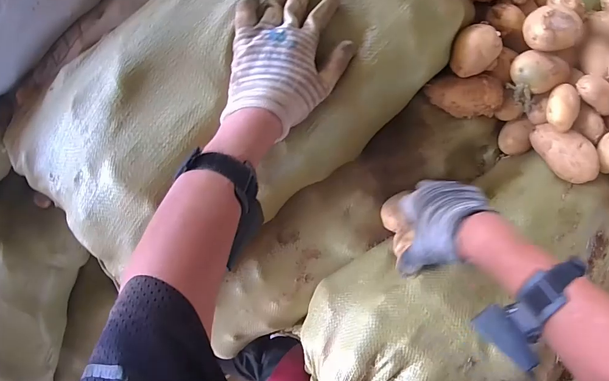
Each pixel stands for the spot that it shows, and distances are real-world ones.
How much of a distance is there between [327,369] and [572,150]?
1.400ft

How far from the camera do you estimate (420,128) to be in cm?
48.7

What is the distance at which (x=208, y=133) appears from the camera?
0.36 metres

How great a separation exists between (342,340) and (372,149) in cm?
24.4

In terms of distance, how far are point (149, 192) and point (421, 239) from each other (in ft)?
0.94

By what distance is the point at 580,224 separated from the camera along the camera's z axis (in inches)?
15.93

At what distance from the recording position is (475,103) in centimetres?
44.2

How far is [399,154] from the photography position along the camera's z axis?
489mm

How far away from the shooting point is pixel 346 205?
0.50 metres

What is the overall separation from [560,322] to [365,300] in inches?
9.47

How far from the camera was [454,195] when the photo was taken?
35.5cm

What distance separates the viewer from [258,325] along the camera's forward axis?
56.0cm

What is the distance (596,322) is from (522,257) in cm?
8.4

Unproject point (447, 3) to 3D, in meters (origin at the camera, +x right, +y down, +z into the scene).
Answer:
(0.150, -0.224, 0.376)

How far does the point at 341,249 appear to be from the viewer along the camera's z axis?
512 mm

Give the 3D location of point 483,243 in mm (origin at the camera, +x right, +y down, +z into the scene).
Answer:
(151, 44, 288)

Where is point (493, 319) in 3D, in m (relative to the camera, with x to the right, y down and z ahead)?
(0.156, 0.109, 0.272)

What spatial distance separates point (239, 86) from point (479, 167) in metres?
0.37
